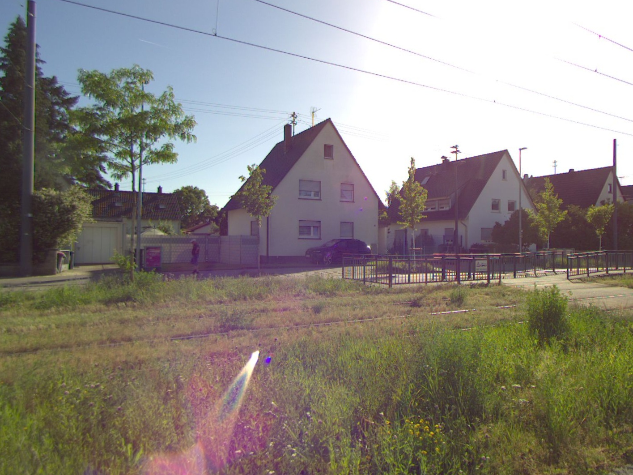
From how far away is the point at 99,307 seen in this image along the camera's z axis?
29.9ft

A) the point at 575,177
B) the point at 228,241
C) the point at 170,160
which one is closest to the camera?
the point at 170,160

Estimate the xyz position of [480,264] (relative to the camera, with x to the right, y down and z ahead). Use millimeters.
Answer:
(5768, 917, 15154)

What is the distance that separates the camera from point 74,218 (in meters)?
20.1

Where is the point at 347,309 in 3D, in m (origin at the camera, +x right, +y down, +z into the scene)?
(0.63, 1.37, 8.69)

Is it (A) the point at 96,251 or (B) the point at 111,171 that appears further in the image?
(A) the point at 96,251

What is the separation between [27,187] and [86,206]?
102 inches

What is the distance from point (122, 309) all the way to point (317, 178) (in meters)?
23.0

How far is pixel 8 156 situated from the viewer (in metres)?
19.3

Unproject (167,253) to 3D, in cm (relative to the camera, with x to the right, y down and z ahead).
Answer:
(-1095, 113, 3331)

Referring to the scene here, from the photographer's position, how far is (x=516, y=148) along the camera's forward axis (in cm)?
3348

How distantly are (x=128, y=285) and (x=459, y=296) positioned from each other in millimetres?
7891

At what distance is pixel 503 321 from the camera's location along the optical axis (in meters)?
6.54

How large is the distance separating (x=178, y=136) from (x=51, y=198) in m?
10.1

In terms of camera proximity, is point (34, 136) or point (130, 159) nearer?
point (130, 159)

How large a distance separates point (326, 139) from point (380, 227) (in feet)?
32.5

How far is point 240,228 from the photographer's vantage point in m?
34.5

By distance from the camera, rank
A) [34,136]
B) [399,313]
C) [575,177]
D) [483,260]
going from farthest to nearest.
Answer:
1. [575,177]
2. [34,136]
3. [483,260]
4. [399,313]

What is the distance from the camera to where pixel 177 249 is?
33606 mm

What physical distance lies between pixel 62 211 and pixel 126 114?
1052 centimetres

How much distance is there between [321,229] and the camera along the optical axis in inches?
1232

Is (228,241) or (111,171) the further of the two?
(228,241)

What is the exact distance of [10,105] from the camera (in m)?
21.1
